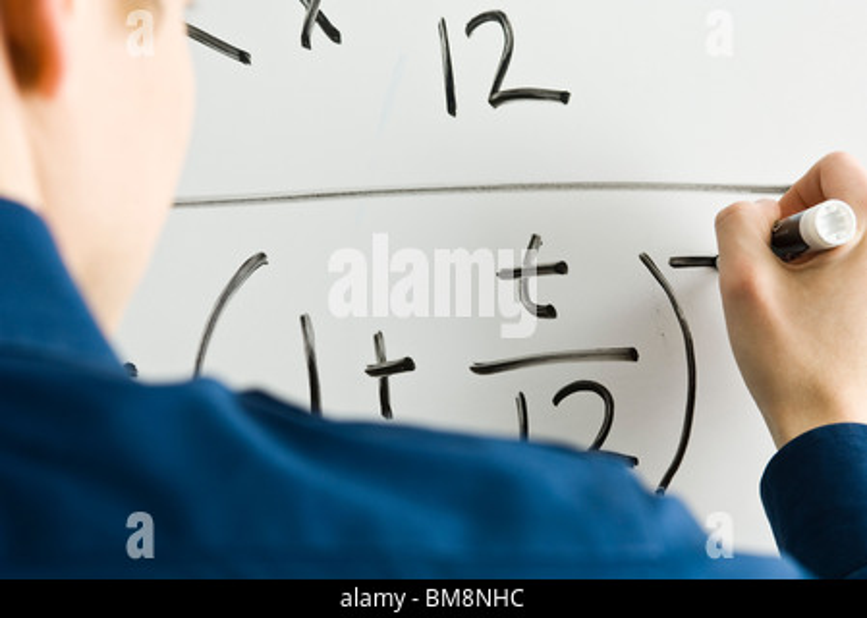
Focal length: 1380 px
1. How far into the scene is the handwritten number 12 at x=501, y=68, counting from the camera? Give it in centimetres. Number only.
70.1
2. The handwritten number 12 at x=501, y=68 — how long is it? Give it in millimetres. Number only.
73
